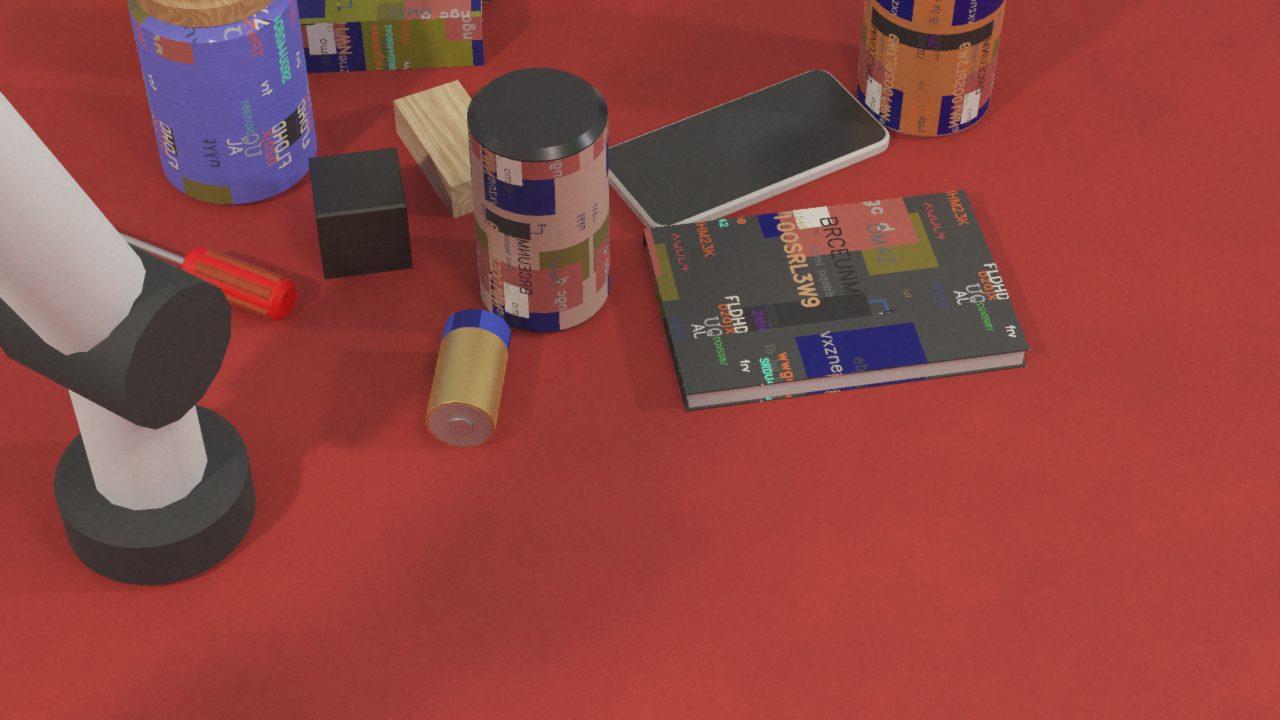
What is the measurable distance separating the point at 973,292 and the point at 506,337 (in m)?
0.235

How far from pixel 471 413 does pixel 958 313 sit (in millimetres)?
249

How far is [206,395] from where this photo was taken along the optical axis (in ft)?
3.459

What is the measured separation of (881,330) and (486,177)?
21.0 centimetres

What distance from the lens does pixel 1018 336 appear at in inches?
41.92

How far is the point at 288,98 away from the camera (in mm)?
1111

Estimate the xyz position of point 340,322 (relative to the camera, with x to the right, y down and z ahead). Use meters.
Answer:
(-0.150, -0.019, 1.088)

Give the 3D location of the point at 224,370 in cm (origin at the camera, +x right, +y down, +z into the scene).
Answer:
(-20.4, 0.5, 106.6)

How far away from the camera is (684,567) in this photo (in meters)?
0.984

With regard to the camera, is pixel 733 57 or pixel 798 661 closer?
pixel 798 661

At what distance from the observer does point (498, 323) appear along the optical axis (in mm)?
1048

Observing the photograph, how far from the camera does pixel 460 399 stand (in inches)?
39.71

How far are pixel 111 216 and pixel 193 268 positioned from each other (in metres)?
0.081

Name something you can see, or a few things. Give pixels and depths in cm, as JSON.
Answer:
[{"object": "book", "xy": [831, 300], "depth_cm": 108.1}, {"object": "battery", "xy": [468, 378], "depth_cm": 101.8}]

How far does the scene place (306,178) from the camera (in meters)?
1.161

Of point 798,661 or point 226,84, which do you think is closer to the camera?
point 798,661

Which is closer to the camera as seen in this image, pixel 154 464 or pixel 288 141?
pixel 154 464

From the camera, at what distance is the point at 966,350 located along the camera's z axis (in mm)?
1058
